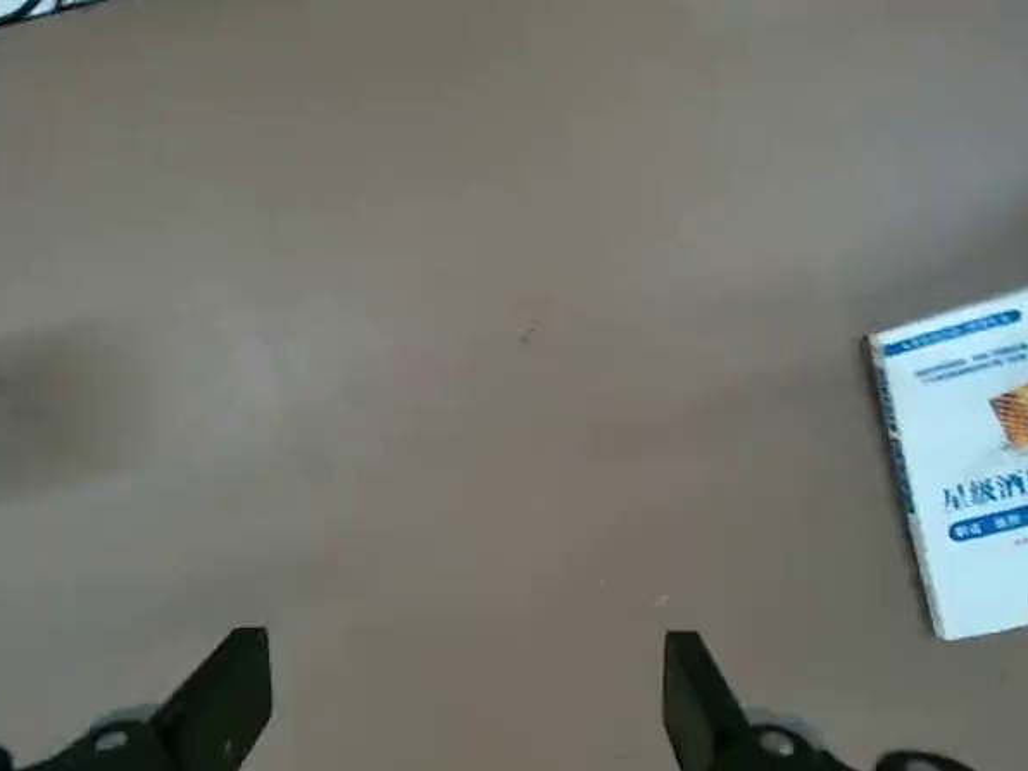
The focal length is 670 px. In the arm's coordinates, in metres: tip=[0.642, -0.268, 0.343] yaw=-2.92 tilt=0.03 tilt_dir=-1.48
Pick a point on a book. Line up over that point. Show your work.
Book: pixel (965, 378)
Going straight down, the gripper lands at: (502, 445)
Gap right in the image ≈ 0.319 m
Gap up in the image ≈ 0.050 m
Image right, in the arm's axes = (cos(yaw), sin(yaw)) = (cos(-2.92), sin(-2.92)) = (-0.976, -0.220)
Image up, in the arm's axes = (-sin(yaw), cos(yaw)) = (0.220, -0.976)
Move = gap right · image right + gap up · image up = 0.319 · (-0.976, -0.220) + 0.050 · (0.220, -0.976) = (-0.300, -0.119) m
Goal = tip + move = (0.642, -0.268) + (-0.300, -0.119) = (0.342, -0.387) m
Length of the move = √((-0.300)² + (-0.119)²) = 0.323 m
Already lined up (within 0.02 m)? 0.323 ≥ 0.02, so no
